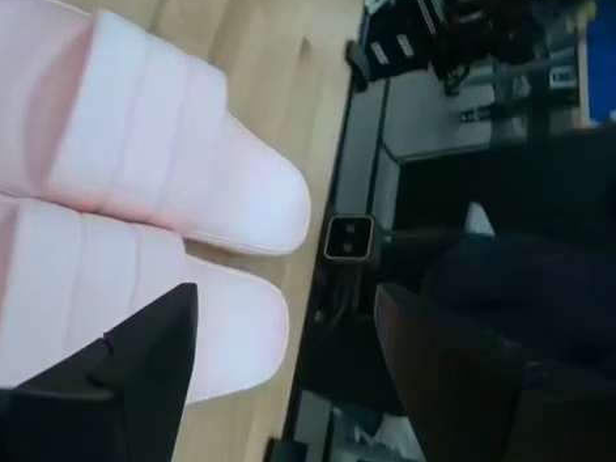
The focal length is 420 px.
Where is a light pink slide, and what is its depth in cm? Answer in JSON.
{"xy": [56, 105], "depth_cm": 17.9}
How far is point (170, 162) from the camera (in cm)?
19.8
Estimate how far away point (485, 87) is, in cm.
354.6
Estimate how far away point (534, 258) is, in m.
0.623
